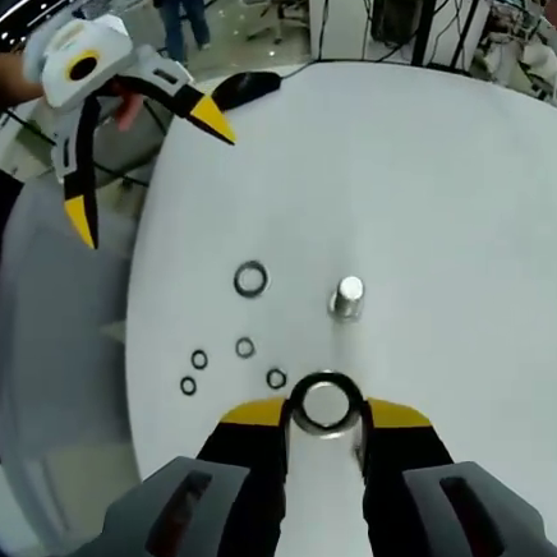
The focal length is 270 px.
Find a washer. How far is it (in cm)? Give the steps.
Pixel: (251, 265)
Edge pixels: (251, 261), (251, 298)
Apparent span = 298 - 261 = 37 px
Physical span ≈ 3.5 cm
Depth = focal length · physical span / apparent span = 270 · 3.5 / 37 = 25.5 cm
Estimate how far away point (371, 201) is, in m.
0.27
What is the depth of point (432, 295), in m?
0.24
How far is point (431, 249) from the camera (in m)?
0.25
